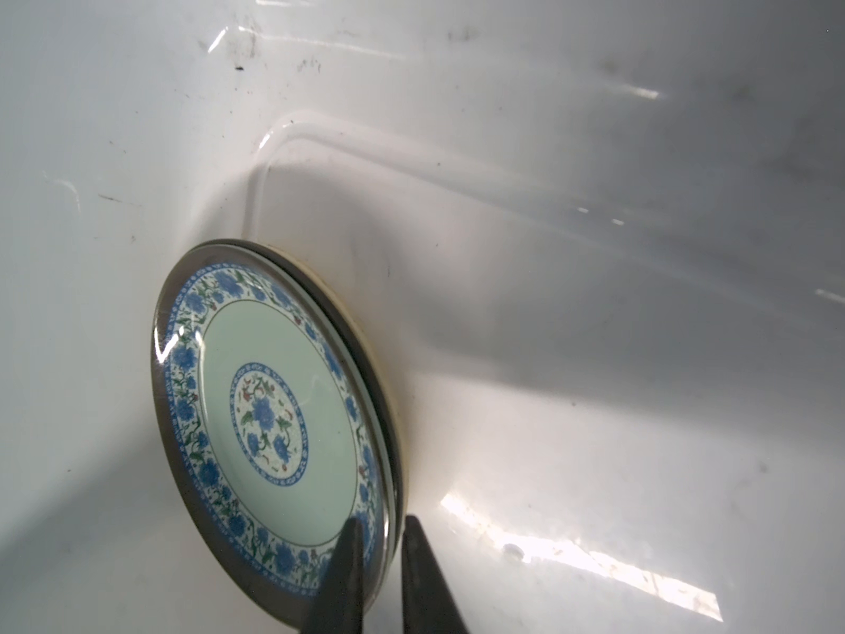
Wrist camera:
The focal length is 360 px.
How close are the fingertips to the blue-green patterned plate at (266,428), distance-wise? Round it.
Approx. 7 cm.
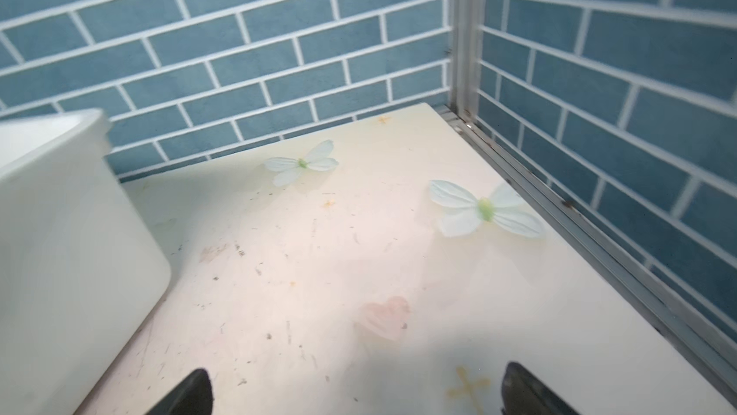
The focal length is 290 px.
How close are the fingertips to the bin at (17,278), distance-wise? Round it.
Approx. 20 cm.
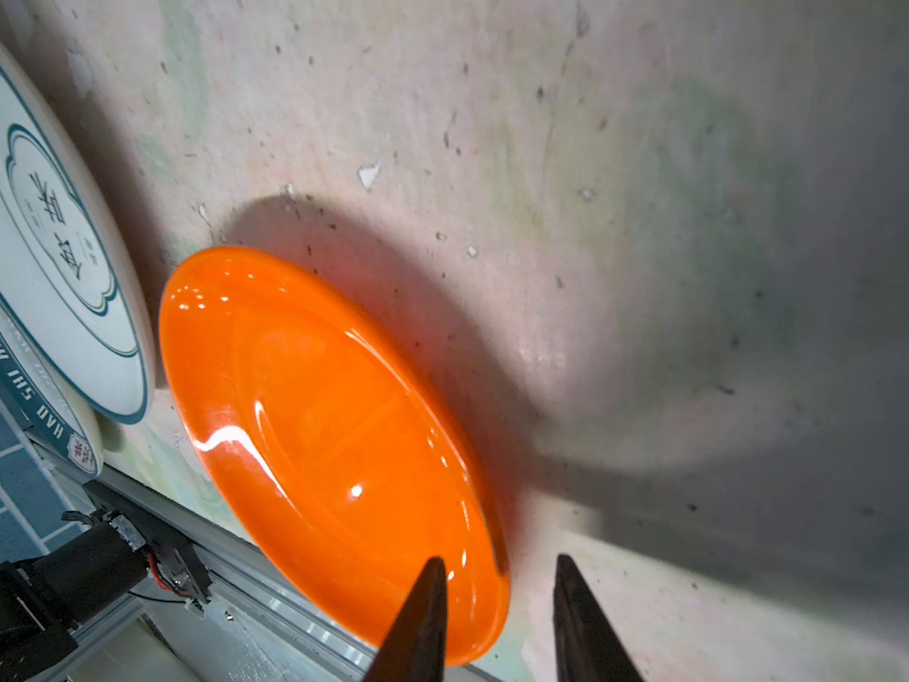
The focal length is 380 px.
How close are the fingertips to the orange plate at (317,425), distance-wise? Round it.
Approx. 8 cm.
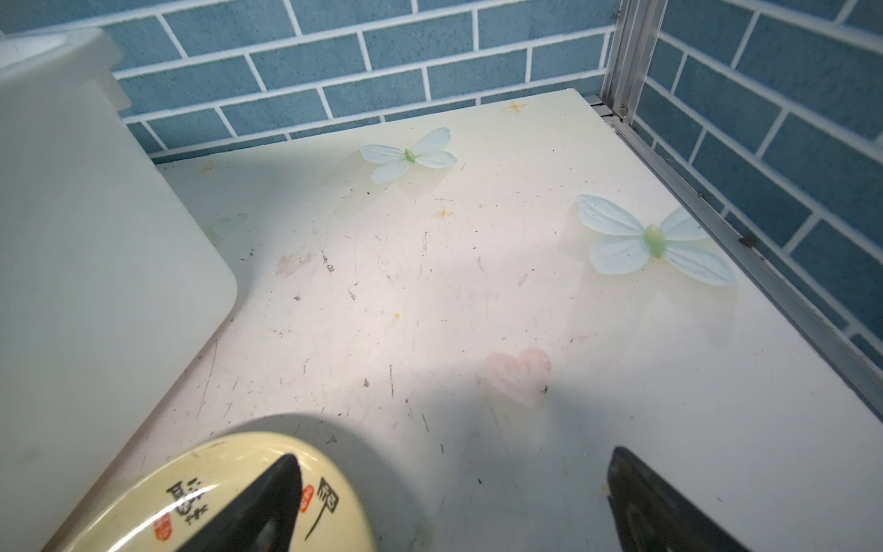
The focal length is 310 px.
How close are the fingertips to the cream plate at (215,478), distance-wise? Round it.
Approx. 13 cm.
